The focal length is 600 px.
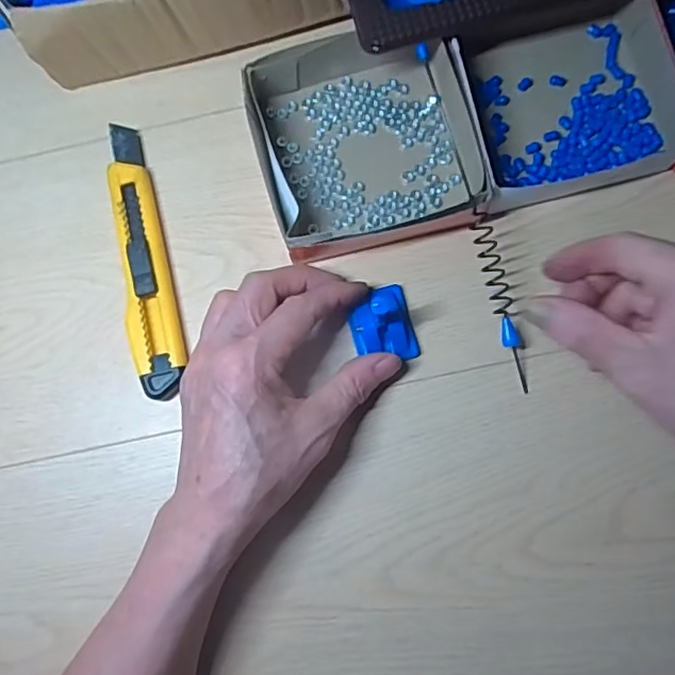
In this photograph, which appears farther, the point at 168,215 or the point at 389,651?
the point at 168,215

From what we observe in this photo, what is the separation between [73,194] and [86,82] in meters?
0.078

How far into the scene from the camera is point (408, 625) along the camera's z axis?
1.065ft

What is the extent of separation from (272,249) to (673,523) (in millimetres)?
274

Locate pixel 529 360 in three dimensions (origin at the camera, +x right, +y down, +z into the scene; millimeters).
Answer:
(110, 13, 344)

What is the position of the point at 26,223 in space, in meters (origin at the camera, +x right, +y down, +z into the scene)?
(-0.196, -0.072, 0.372)

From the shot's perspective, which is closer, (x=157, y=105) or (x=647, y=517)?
(x=647, y=517)

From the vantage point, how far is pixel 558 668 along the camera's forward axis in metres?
0.312

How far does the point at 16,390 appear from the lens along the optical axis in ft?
1.179

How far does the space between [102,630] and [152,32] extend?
0.332 metres

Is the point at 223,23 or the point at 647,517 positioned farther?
the point at 223,23

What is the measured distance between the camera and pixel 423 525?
0.332 m

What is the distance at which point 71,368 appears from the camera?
361mm

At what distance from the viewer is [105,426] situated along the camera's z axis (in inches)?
13.85

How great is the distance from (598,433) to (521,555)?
8.0cm

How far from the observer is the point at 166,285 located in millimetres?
357

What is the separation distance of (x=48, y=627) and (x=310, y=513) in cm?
16.4

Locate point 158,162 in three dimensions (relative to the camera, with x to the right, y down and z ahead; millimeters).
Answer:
(-115, -112, 380)

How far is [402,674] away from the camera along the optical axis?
31.9cm

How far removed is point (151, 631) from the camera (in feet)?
0.904

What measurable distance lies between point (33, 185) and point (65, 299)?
7.7cm
